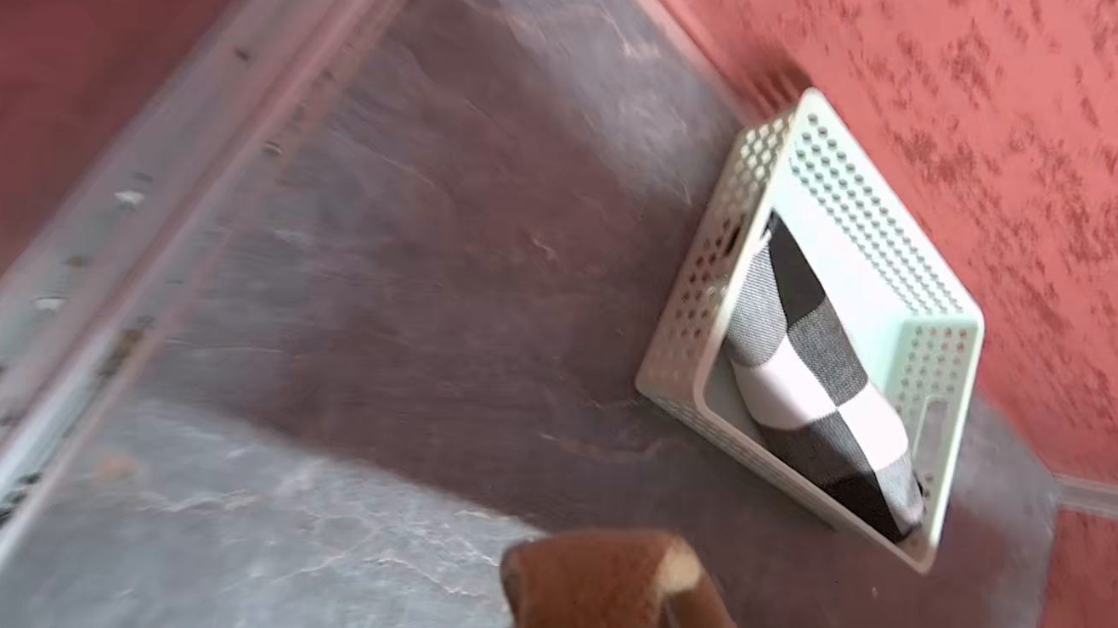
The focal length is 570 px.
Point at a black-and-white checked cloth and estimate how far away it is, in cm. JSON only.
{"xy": [827, 419], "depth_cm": 47.0}
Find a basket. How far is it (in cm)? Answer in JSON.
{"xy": [924, 313], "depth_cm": 62.8}
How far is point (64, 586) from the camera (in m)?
0.251
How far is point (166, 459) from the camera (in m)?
0.273
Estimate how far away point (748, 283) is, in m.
0.411
